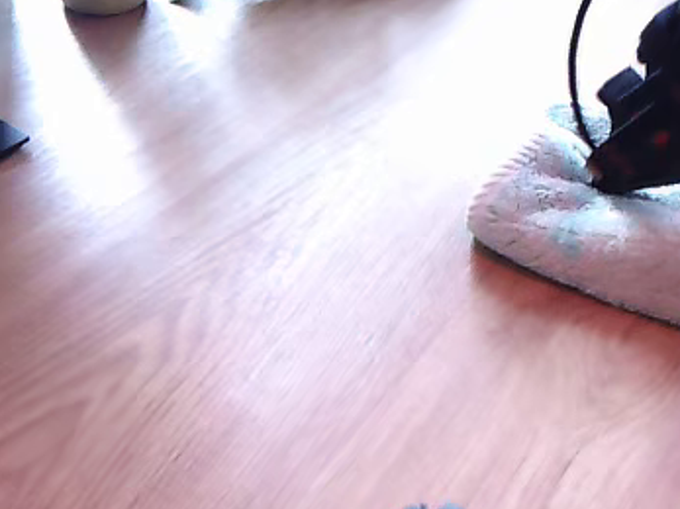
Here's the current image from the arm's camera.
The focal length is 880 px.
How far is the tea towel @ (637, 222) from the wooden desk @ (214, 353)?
20.5 cm.
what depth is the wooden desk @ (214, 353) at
39.4 cm.
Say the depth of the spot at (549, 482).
34.1 cm.
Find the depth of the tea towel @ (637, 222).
41.3 cm.
